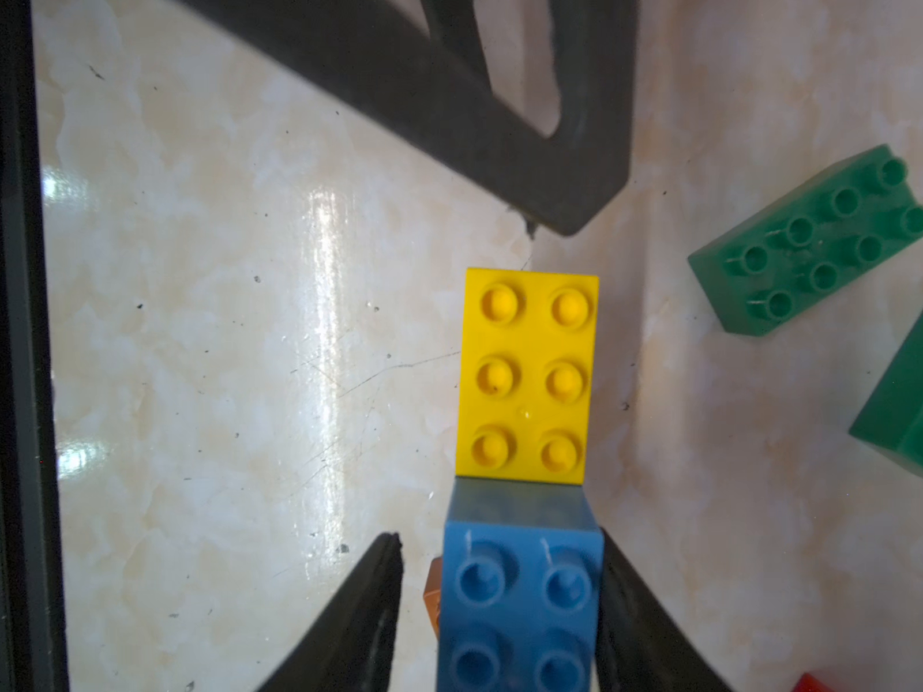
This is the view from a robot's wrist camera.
**Question:** how far in front of the tool tip is the yellow brick @ (526, 371), along the approach
[cm]
**Answer:** 1.6

**Question:** How much approach distance remains between the fingertips and the loose green brick @ (807, 240) (cm)?
**Answer:** 6.2

**Question:** From fingertips to the blue brick @ (520, 604), what's the distance (cm)?
**Answer:** 2.1

**Question:** If the gripper were to line up with the loose green brick @ (807, 240), would it shift left or right?
**Answer:** right

**Question:** Estimate how far the yellow brick @ (526, 371) sits to the left or right of the gripper tips. [cm] Use signs: + is left.
**Answer:** -0.7

